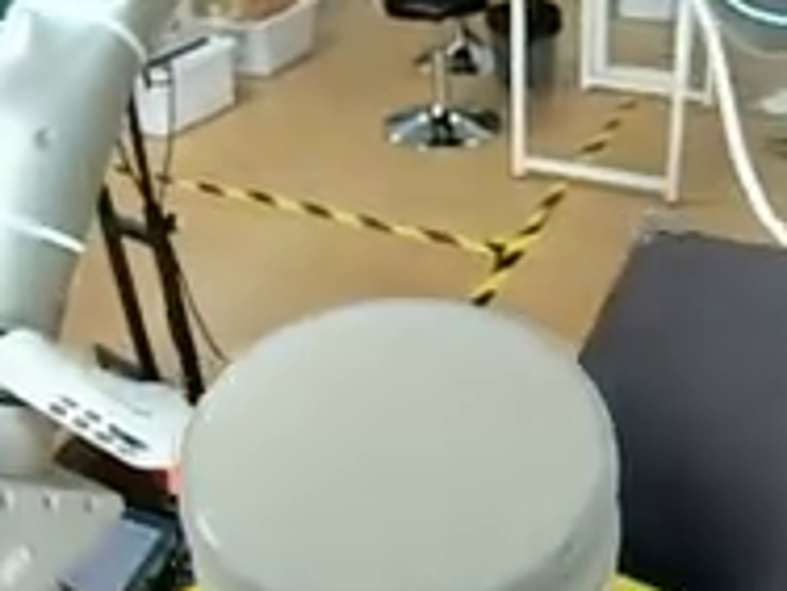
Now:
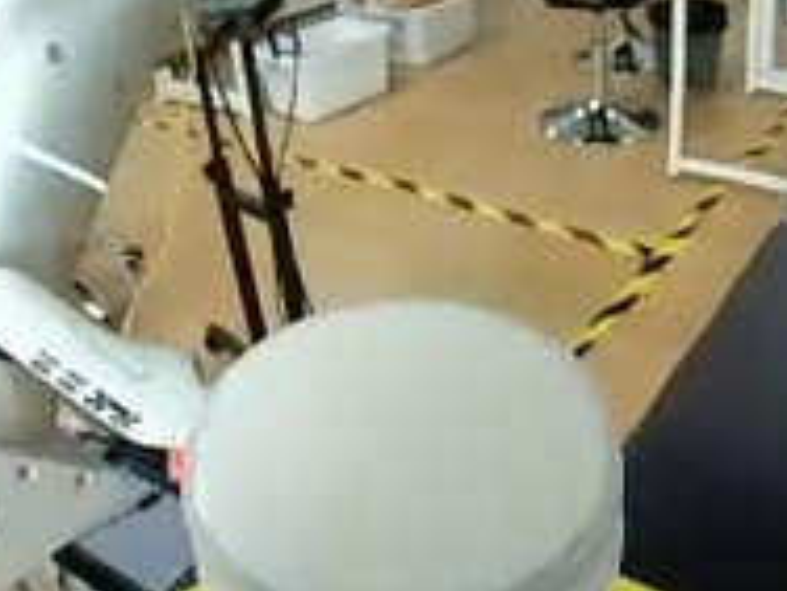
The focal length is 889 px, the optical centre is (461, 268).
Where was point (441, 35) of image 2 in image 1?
[284, 45]
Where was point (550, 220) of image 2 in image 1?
[405, 223]
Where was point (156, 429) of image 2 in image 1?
[159, 454]
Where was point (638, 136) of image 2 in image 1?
[481, 137]
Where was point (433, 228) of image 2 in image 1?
[298, 238]
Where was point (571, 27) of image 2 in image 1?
[413, 35]
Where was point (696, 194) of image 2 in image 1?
[542, 192]
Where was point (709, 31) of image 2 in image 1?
[546, 34]
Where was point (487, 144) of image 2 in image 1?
[336, 151]
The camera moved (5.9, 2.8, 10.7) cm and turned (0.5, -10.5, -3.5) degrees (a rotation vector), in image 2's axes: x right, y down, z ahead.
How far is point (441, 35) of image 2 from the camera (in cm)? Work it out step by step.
In image 1: (284, 45)
Lens distortion: too large to triangulate
Depth by eye ≈ 311.6 cm
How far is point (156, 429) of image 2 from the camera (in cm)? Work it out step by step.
In image 1: (159, 454)
Lens distortion: too large to triangulate
Depth by eye ≈ 42.2 cm
